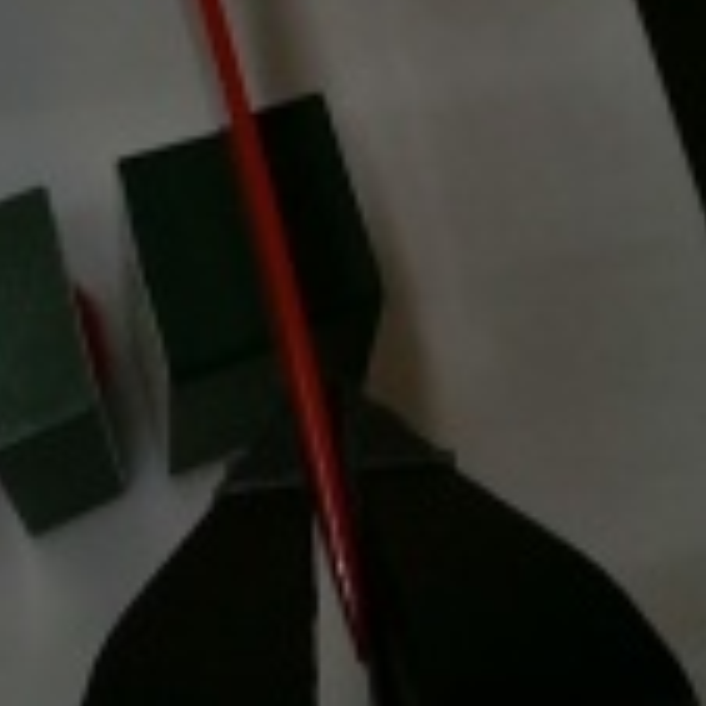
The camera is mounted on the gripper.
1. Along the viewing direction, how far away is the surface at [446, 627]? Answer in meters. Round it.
0.09
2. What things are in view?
Two dark green blocks, a red stick, black gripper fingers
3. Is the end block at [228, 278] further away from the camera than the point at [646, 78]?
No.
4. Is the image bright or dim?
Dim
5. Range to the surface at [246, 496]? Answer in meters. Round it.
0.11
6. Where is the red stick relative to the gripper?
The red stick is between the gripper's fingers.
